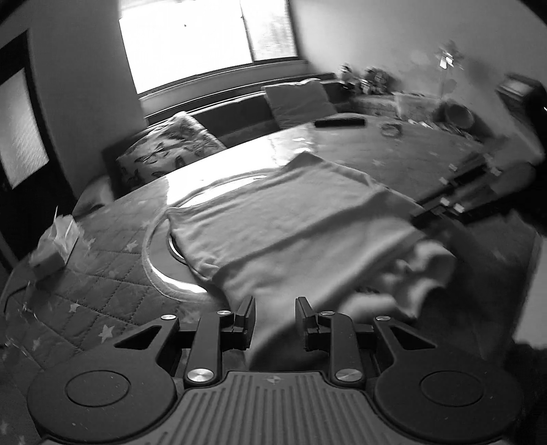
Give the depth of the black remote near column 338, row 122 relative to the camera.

0.67 meters

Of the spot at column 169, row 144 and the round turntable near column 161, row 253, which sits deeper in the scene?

the spot at column 169, row 144

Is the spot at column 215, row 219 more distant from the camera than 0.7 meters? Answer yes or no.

no

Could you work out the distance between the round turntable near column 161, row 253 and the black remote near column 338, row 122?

0.61 meters

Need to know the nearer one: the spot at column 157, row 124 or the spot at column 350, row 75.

the spot at column 157, row 124

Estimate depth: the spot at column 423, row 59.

1.43 meters

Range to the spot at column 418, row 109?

1.53 meters

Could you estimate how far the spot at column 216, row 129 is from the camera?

1.78 meters

